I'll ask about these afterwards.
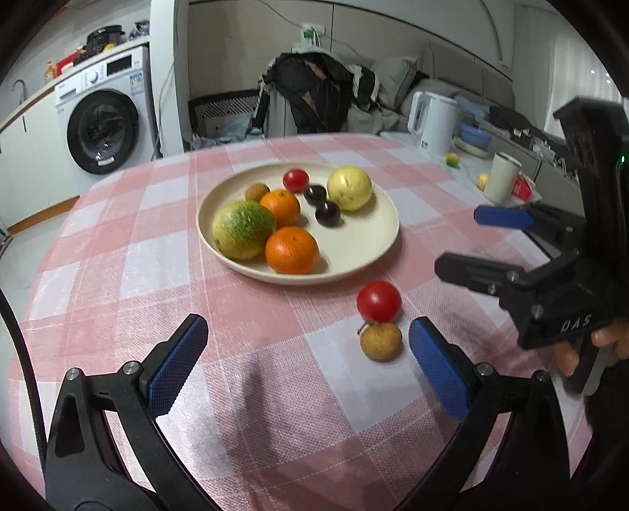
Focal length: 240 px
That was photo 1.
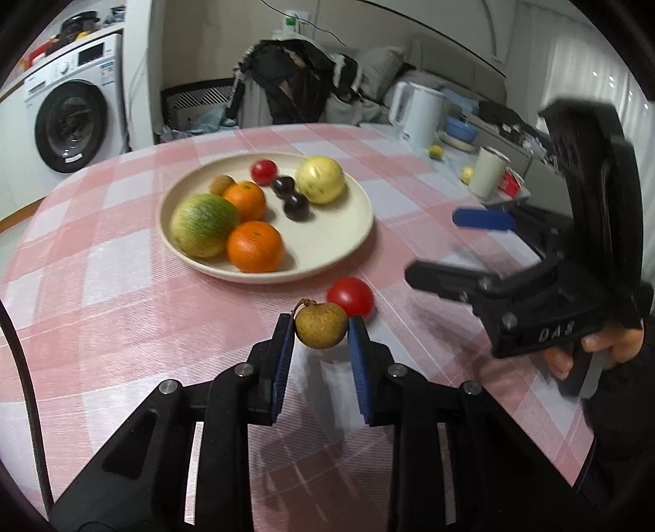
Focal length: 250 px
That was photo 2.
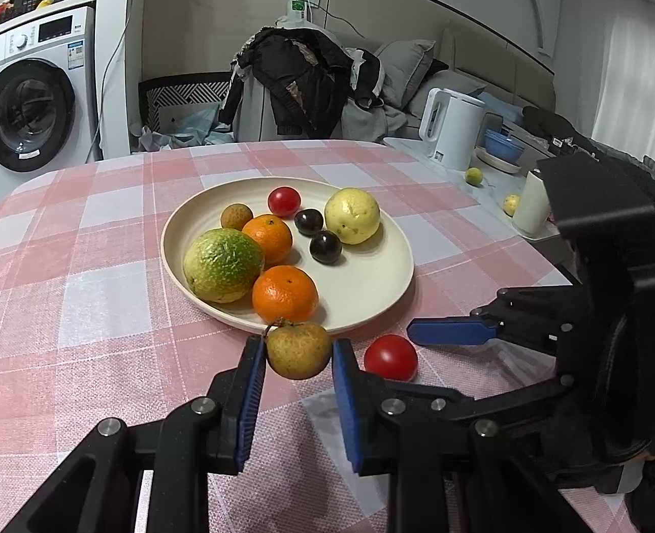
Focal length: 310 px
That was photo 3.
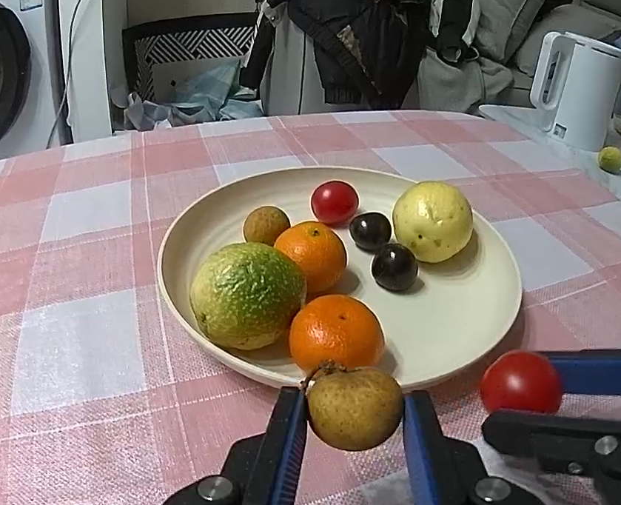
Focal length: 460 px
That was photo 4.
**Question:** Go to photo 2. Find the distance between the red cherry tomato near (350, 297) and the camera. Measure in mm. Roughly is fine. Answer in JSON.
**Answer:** {"answer_mm": 151}

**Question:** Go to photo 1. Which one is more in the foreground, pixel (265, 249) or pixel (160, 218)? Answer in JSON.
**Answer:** {"answer": "pixel (265, 249)"}

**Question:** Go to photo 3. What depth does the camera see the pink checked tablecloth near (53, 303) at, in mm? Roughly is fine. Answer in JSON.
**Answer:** {"answer_mm": 166}

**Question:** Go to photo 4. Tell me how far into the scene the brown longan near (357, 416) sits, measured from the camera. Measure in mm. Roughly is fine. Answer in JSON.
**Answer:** {"answer_mm": 111}

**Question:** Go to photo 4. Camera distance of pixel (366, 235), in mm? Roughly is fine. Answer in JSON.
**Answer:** {"answer_mm": 269}

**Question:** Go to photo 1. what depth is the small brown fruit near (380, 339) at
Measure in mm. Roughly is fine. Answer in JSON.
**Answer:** {"answer_mm": 132}

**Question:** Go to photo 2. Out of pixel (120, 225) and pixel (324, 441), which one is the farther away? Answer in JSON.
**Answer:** {"answer": "pixel (120, 225)"}

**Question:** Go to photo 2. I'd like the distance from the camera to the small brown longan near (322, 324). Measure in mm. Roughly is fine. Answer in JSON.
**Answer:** {"answer_mm": 115}

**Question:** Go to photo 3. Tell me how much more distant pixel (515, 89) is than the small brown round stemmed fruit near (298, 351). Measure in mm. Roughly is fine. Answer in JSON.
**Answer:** {"answer_mm": 1953}

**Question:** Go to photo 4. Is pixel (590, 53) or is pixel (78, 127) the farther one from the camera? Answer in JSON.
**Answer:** {"answer": "pixel (78, 127)"}

